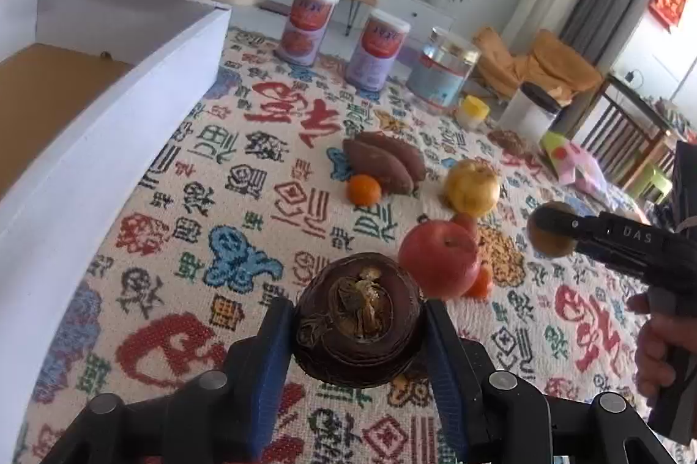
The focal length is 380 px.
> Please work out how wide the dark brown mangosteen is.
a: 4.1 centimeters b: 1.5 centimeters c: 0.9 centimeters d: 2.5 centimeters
a
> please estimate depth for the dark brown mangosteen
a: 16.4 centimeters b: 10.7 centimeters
b
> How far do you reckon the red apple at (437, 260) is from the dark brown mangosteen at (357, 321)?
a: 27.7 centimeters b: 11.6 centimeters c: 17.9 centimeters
c
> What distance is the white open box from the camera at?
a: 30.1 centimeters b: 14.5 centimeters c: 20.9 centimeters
b
